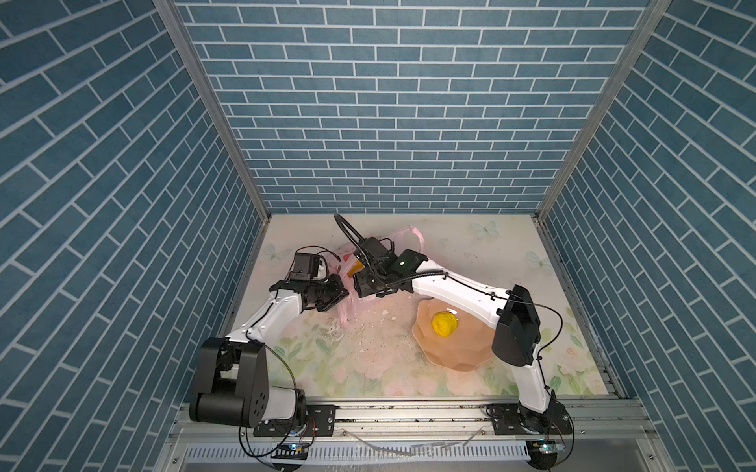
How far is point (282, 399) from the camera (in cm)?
59.9
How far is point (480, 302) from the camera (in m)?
0.519
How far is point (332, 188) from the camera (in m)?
1.164
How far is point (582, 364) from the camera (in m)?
0.861
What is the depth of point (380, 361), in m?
0.853
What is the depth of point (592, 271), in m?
0.965
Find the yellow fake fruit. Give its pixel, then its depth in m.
(445, 323), 0.864 m
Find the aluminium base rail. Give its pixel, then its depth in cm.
(427, 421), 76.6 cm
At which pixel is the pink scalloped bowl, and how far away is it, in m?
(432, 344), 0.881 m
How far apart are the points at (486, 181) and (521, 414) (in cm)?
79.2
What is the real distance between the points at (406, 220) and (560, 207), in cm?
61.7
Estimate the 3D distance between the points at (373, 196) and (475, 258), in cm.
47.7
